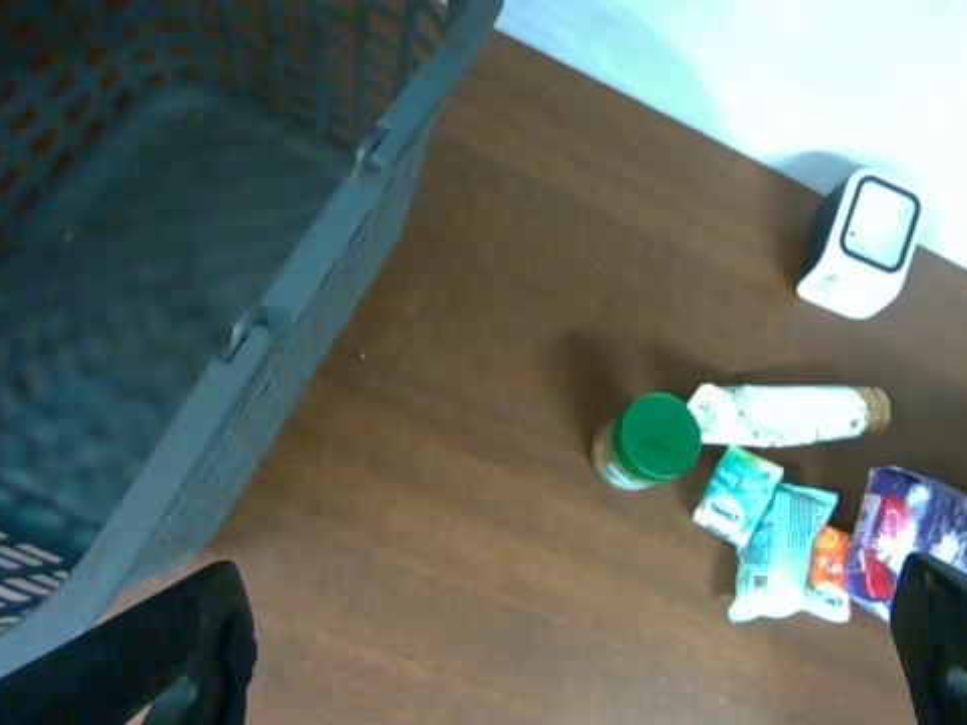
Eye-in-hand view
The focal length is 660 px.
To retreat from the white barcode scanner, should a gripper at the image's centre head right or left in the picture?
left
Counting objects from the left edge of the photo, would the green round lid be counted before the purple tissue pack?
yes
If the green packet near (772, 574) and the purple tissue pack swapped places, which way would the purple tissue pack have to move across the image, left or right?
left
After flipping this image so top swaps with bottom, is the white barcode scanner on the left or right?
right
Relative to the green round lid, is the camera's pointing error a rightward one?
no
